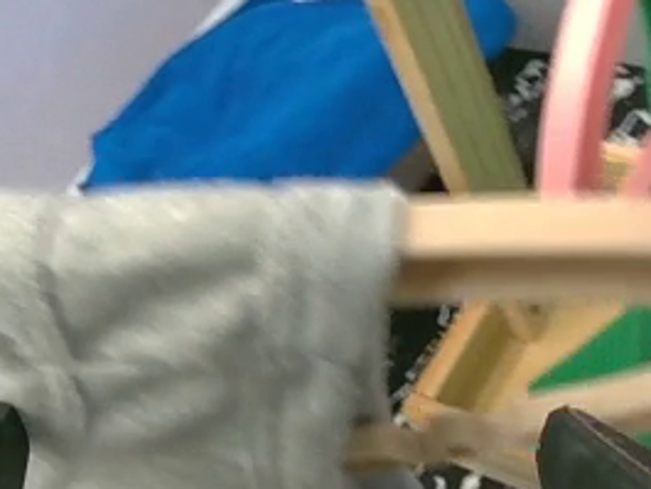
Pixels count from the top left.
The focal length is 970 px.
camera range to pixel column 197, row 330: 12cm.
camera range to pixel column 200, row 458: 15cm.
depth reading for pixel column 38, row 146: 86cm.
